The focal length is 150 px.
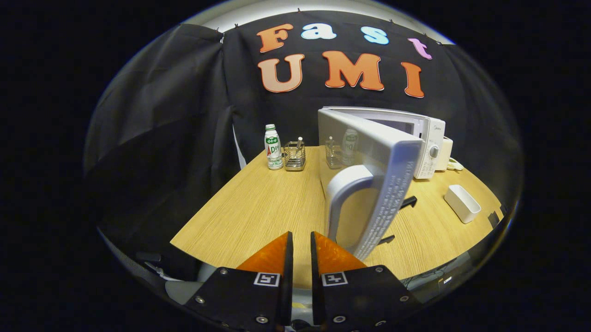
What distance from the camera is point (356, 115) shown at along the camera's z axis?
37.4 cm

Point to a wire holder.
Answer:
(295,157)

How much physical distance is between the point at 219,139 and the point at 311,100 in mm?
636

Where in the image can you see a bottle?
[273, 147]

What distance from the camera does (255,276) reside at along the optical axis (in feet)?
0.21

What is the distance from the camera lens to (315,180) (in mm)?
509

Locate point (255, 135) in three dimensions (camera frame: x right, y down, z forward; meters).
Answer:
(-0.308, -0.290, 0.973)

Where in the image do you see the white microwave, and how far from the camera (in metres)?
(427, 138), 0.329 metres

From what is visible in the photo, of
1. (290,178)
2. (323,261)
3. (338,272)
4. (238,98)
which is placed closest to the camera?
(338,272)

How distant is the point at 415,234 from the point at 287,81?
0.98 m

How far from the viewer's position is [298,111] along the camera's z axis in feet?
2.73

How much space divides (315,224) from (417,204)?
296mm

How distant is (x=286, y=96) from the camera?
31.20 inches

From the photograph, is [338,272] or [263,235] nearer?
[338,272]

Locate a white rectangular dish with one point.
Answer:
(461,203)

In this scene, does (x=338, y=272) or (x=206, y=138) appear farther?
(x=206, y=138)

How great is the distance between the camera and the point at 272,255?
9.9 cm

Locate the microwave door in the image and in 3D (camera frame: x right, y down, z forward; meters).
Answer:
[369,184], at (0.060, 0.012, 0.122)

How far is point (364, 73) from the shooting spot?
0.61 metres

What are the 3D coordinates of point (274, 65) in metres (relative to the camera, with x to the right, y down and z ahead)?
(-0.158, -0.743, 0.680)

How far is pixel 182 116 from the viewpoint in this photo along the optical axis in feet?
1.86

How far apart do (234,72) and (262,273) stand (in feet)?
3.68
